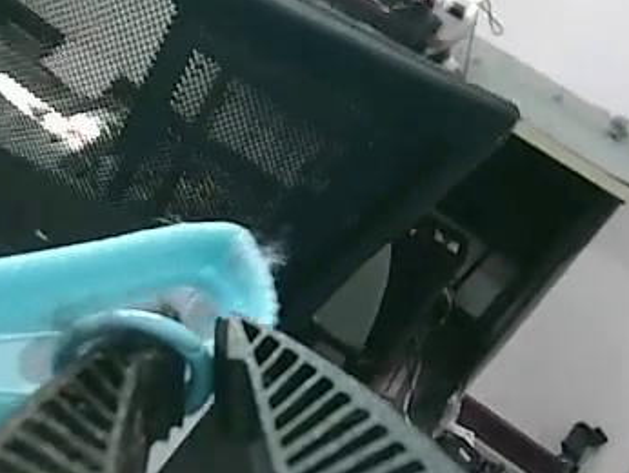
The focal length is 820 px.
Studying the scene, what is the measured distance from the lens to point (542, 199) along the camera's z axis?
1.454 meters

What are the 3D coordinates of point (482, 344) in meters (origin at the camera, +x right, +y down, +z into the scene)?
(0.320, 0.205, 1.582)

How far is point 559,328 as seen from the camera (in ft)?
5.362

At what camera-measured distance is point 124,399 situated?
109 mm

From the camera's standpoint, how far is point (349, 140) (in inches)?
19.34

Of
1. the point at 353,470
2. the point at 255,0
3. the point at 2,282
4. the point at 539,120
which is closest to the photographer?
the point at 353,470

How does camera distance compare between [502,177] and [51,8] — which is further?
[502,177]

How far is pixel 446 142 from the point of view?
0.477m

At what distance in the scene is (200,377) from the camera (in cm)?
13.0

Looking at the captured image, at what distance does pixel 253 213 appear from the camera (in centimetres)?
54.4

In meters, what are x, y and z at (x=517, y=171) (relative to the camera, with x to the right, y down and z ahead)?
(0.355, -0.114, 1.442)

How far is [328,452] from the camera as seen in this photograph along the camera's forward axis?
10.1cm

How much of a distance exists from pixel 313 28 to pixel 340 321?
325 mm

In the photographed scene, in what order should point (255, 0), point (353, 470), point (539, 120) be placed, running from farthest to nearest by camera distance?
point (539, 120)
point (255, 0)
point (353, 470)

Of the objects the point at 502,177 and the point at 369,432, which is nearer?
the point at 369,432

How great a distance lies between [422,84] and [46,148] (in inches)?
10.17

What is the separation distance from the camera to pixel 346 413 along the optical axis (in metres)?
0.108

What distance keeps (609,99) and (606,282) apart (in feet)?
1.229

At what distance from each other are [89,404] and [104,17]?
421 millimetres

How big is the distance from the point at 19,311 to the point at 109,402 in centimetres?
4.5

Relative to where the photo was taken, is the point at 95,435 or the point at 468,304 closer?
the point at 95,435

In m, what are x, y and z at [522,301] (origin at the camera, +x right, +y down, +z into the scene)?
(0.383, 0.118, 1.529)

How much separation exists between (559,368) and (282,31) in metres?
1.340
